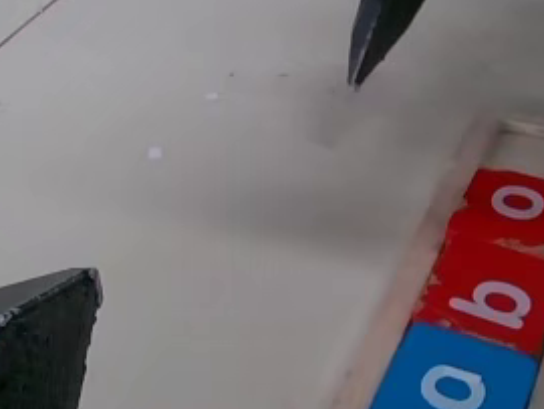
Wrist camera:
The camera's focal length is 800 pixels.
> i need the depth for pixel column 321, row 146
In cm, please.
Estimated at 24.8 cm.
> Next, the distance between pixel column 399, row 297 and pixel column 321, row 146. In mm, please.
It comes to 67 mm.
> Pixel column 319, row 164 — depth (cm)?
That's 24.2 cm.
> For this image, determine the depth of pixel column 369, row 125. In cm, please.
Estimated at 25.4 cm.
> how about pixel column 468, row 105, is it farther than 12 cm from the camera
yep
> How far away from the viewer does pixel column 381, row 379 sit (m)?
0.178 m.
